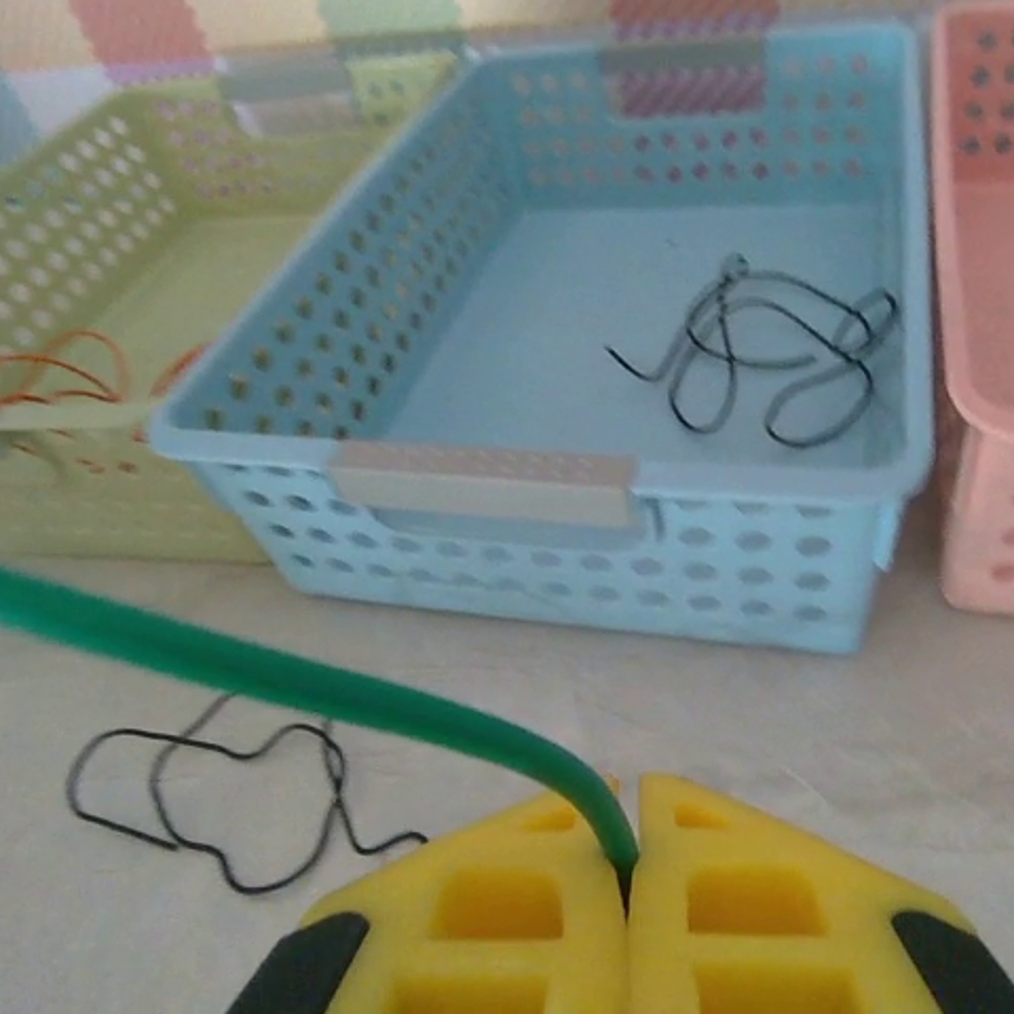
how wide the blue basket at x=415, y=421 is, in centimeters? 20.7 centimeters wide.
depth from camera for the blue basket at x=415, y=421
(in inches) I'd say 13.6 inches.
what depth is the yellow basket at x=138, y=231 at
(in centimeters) It's 47.5 centimeters away.
